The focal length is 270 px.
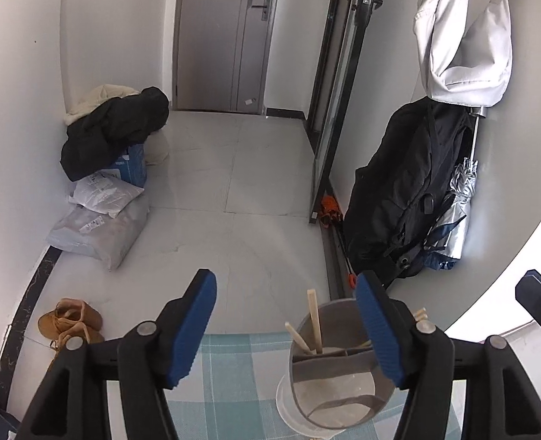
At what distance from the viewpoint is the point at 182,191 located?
1.32m

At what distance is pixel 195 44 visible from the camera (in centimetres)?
187.2

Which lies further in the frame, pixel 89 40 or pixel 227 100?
pixel 227 100

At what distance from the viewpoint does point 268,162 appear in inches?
64.37

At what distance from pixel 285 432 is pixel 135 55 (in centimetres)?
197.7

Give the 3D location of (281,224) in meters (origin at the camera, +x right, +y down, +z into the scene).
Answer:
(0.050, 0.020, 1.217)

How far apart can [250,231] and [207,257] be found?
234 millimetres

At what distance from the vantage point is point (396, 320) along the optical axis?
0.08 metres

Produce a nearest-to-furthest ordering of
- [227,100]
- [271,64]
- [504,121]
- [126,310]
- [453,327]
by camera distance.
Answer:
[504,121], [453,327], [126,310], [271,64], [227,100]

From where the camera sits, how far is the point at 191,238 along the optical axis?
107.5 centimetres

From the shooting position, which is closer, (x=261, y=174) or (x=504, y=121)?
(x=504, y=121)

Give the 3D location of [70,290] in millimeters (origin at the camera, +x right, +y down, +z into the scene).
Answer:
(-758, 273, 773)

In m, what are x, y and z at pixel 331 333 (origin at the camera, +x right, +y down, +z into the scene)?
(0.060, 0.113, 0.242)

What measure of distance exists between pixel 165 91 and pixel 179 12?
0.75m

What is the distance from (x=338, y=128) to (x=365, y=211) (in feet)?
1.47

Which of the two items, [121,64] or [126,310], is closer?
[126,310]

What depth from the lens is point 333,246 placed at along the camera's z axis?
1.09m

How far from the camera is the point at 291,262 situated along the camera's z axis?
3.444 ft

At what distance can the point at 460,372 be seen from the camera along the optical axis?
5.8 centimetres

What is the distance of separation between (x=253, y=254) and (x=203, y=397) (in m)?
0.78

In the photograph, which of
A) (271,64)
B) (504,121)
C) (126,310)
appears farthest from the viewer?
(271,64)

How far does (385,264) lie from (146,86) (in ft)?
6.58

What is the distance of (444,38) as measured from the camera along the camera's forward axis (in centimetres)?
28.5
